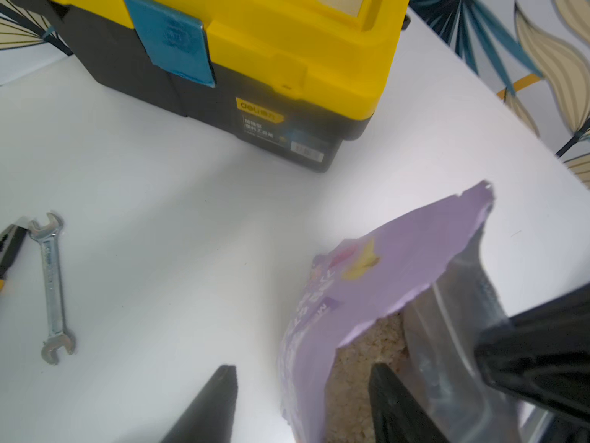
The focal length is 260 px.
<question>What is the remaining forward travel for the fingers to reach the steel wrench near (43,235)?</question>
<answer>19cm</answer>
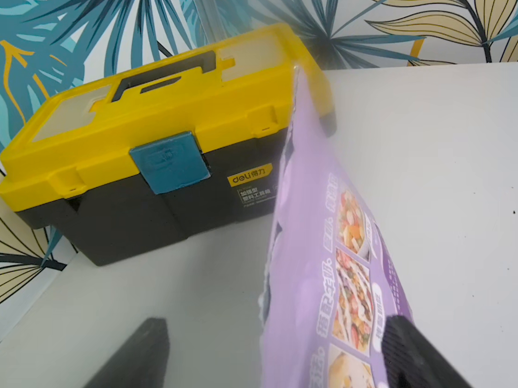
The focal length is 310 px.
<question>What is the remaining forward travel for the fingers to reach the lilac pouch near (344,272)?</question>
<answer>5cm</answer>
